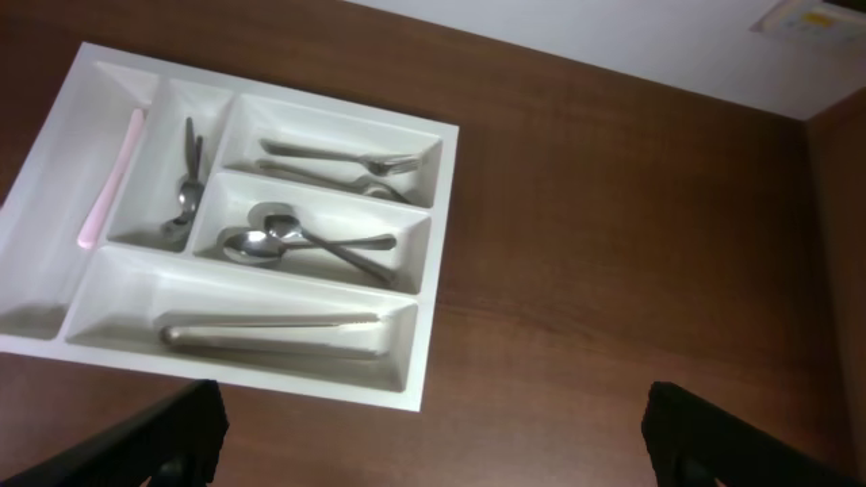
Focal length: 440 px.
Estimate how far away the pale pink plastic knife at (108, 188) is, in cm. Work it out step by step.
Physical span ≈ 17.4 cm
Edge pixels: (83, 246), (143, 111)
Span in the image = √((143 - 83)² + (246 - 111)²) = 148 px
Distance from the camera = focal length · physical span / span in the image = 440 · 17.4 / 148 = 51.7 cm
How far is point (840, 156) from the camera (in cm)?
68.0
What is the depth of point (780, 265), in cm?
63.4
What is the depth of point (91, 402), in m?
0.428
